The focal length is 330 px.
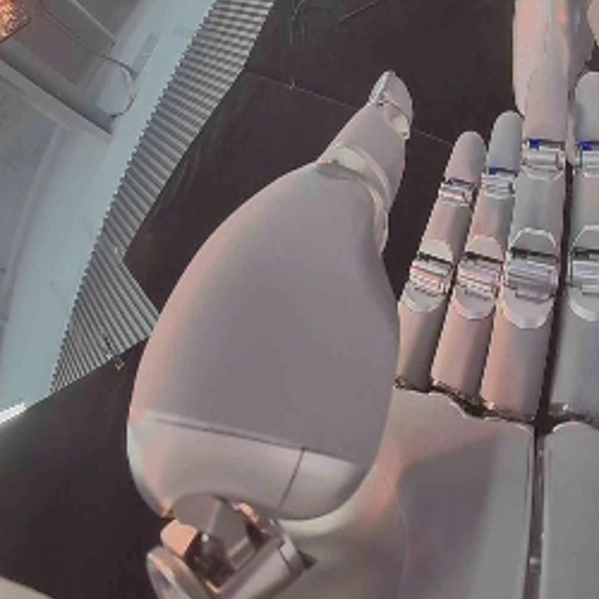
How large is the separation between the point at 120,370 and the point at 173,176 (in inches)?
27.23

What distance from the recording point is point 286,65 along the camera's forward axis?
3.612 ft

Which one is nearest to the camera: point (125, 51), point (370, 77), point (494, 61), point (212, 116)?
point (494, 61)

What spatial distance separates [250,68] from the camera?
4.029 ft

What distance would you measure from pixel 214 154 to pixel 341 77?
575mm

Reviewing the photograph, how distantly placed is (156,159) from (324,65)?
0.967m

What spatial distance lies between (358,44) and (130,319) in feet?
4.484

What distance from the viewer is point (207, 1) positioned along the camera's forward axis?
5.047ft

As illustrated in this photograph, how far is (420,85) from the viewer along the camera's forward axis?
2.531ft

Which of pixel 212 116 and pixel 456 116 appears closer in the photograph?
pixel 456 116

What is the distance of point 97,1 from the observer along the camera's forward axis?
1.644 metres

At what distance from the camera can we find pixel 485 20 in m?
0.658

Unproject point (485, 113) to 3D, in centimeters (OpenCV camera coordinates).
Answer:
(45.6, -35.6, 65.2)

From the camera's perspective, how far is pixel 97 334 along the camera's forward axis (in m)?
1.653

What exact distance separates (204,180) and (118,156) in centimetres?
88.0

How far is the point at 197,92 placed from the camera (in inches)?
55.75

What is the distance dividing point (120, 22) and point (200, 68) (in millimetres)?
927

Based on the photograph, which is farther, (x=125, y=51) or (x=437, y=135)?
(x=125, y=51)

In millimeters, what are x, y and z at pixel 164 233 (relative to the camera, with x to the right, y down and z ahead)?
(-580, -200, 1330)

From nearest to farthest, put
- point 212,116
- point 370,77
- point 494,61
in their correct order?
point 494,61 → point 370,77 → point 212,116

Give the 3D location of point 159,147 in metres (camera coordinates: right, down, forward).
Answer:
(-0.737, -0.578, 1.519)

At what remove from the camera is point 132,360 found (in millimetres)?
1205
